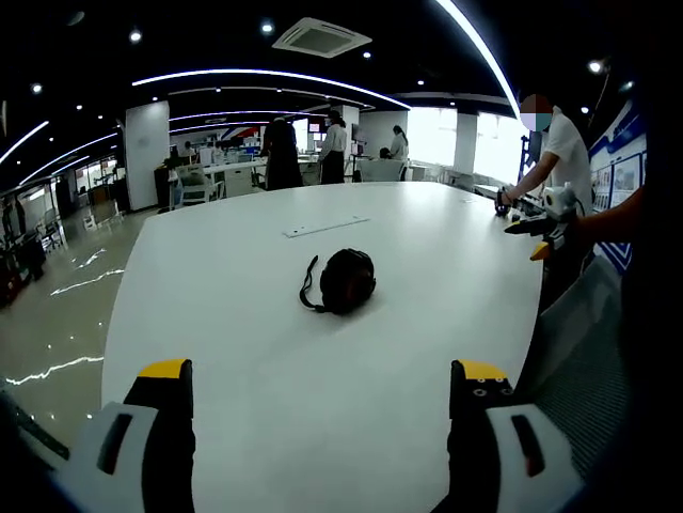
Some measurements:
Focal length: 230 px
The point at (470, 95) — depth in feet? Roughly 11.6 ft from the viewpoint.
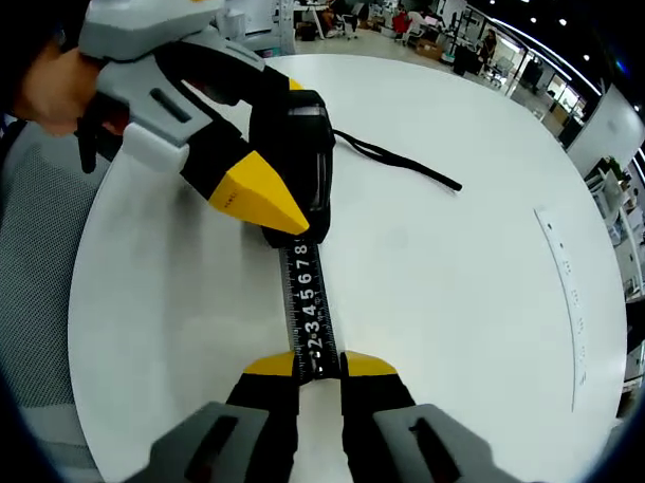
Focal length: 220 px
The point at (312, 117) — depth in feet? Roughly 0.3 ft from the viewpoint.
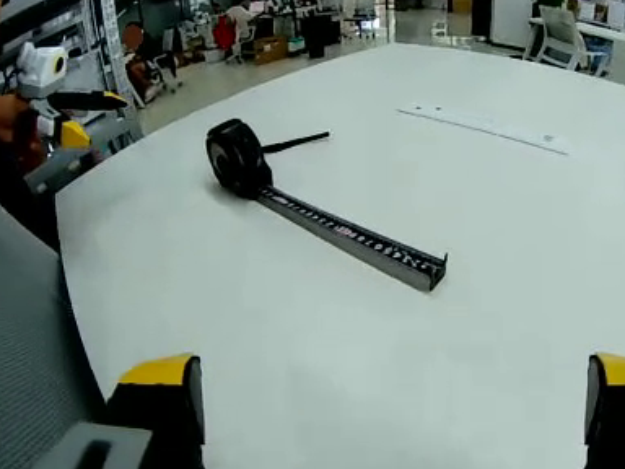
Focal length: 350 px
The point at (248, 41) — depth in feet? Roughly 14.9 ft from the viewpoint.
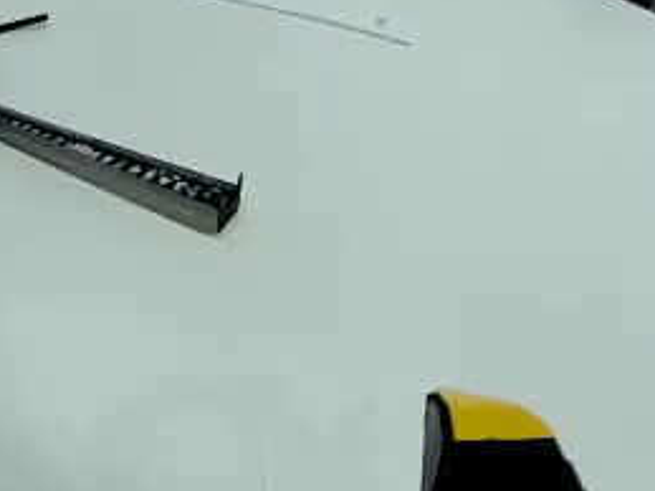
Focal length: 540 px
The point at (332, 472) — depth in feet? Roughly 0.7 ft from the viewpoint.
